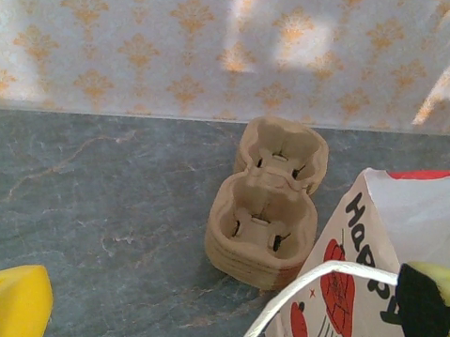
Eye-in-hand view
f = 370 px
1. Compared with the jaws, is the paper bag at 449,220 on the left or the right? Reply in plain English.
The paper bag at 449,220 lies to the gripper's right.
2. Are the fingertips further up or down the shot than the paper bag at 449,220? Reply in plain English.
In the shot, the fingertips appear further down.
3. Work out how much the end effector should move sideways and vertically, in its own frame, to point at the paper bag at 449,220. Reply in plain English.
The in-plane displacement from the gripper axis to the paper bag at 449,220 amounts to 14.9 centimetres to the right and 7.5 centimetres down.
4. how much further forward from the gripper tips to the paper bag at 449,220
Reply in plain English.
Counting only the direction the gripper points, the paper bag at 449,220 is ahead of the jaw tips by 12.7 centimetres.
